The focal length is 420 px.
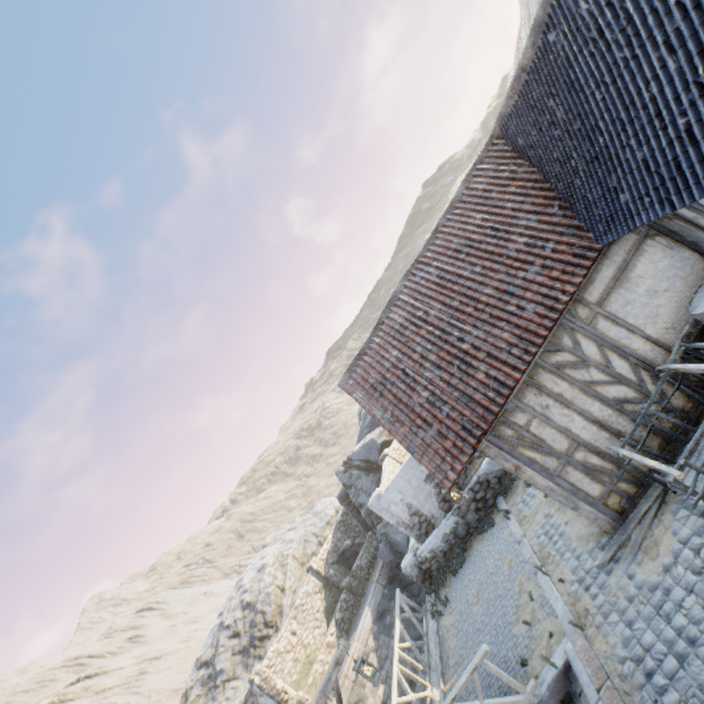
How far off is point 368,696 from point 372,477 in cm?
956

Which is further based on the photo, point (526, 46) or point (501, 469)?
point (501, 469)

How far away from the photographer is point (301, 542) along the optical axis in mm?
33663

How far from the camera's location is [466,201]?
10.6m

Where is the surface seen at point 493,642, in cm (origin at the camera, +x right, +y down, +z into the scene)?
(314, 640, 987)

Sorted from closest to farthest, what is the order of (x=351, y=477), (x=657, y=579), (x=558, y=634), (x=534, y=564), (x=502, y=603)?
(x=657, y=579), (x=558, y=634), (x=534, y=564), (x=502, y=603), (x=351, y=477)

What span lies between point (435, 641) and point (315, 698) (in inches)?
205

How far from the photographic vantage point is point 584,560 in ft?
27.9

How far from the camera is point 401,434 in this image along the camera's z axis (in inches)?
373

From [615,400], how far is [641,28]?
19.0 feet

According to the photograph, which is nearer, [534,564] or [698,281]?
[698,281]

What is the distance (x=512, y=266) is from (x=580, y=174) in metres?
2.11

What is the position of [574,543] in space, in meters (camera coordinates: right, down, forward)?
(4.59, 3.93, 9.09)

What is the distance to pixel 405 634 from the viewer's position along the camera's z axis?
1242cm

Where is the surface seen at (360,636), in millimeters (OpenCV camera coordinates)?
(370, 12739, 19996)

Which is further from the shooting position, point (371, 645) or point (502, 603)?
point (371, 645)

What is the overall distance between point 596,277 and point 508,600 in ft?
24.9

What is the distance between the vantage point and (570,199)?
830 cm

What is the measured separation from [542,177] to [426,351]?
4.65 metres

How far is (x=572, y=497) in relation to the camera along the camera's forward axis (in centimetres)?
804

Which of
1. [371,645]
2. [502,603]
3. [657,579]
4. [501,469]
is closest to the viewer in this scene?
[657,579]

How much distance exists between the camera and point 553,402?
26.4 feet

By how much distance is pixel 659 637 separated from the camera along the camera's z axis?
618 centimetres
